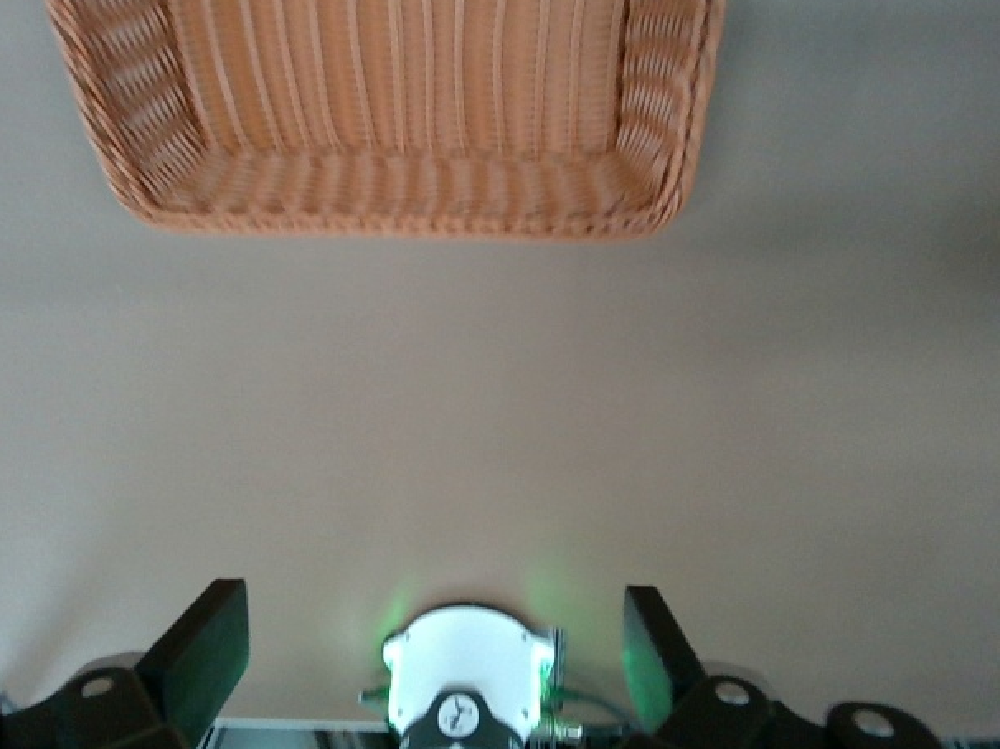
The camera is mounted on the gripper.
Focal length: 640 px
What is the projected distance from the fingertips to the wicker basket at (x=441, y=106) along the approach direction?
10.1 in
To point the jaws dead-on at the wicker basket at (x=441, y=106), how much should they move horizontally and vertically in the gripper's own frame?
left: 0.5 in, then up: 8.3 in
